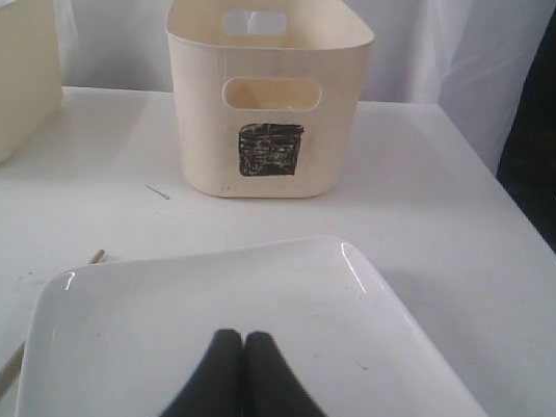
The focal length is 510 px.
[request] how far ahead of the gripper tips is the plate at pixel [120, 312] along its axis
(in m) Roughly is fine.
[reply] About 0.22 m
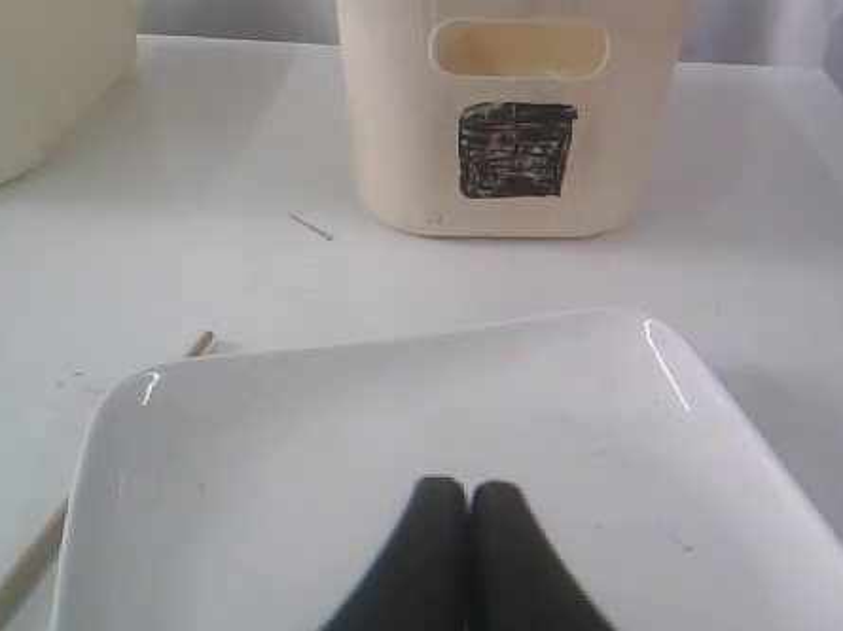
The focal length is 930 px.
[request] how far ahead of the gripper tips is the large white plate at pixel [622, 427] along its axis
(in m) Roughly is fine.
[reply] About 0.24 m
